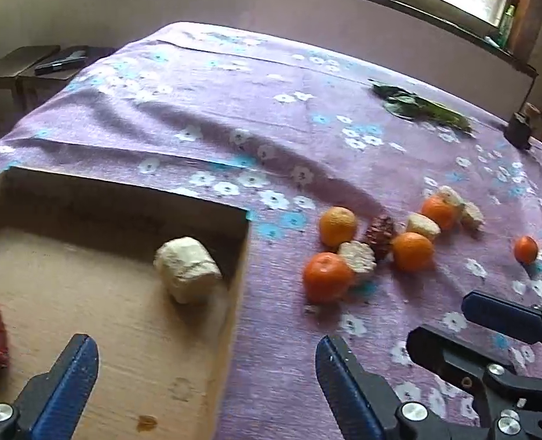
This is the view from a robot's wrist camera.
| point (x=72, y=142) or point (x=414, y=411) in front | point (x=414, y=411) |
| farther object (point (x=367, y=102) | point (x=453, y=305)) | point (x=367, y=102) |
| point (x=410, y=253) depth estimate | 27cm |
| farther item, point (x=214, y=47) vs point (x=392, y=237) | point (x=214, y=47) |
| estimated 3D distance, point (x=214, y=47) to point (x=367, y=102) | 28cm |
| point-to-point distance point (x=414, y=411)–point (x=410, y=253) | 21cm |
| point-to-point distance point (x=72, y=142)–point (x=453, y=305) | 38cm |
